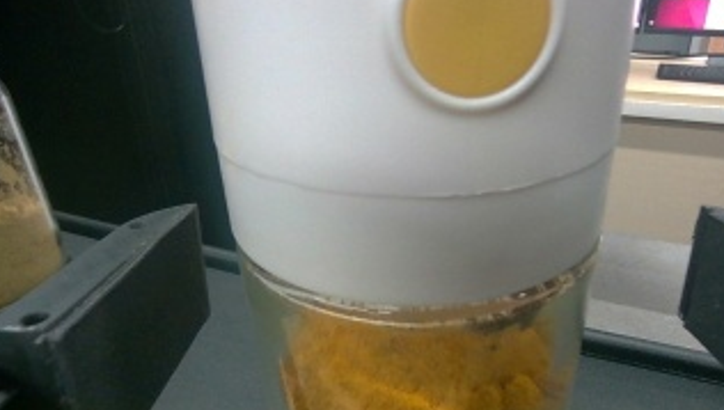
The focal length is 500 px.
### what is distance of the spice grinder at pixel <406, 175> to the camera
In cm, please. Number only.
6.2

